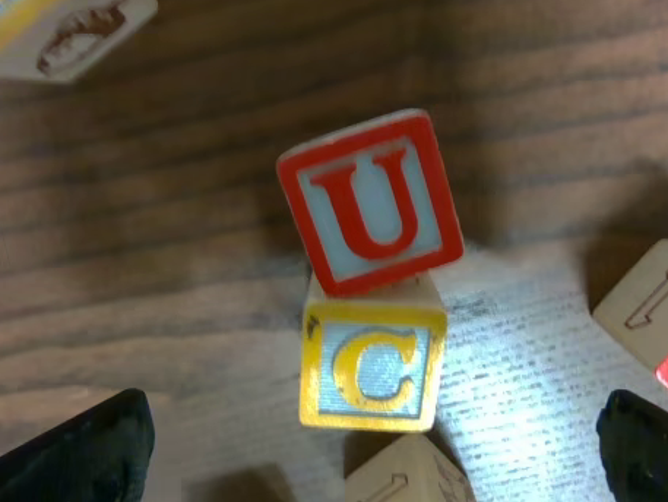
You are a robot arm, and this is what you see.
camera range to pixel (117, 211) ... 5 inches.
closer to camera (pixel (265, 189) vs pixel (322, 448)) ... Pixel (265, 189).
pixel (139, 119) compared to pixel (361, 305), nearer ... Pixel (361, 305).
